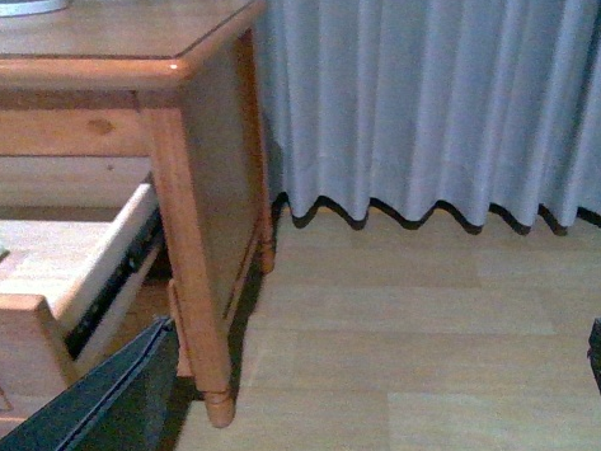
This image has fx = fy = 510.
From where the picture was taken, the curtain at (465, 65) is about 93cm away.
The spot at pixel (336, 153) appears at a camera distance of 106cm.
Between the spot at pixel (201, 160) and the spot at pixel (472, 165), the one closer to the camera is the spot at pixel (201, 160).
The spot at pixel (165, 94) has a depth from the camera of 45cm.
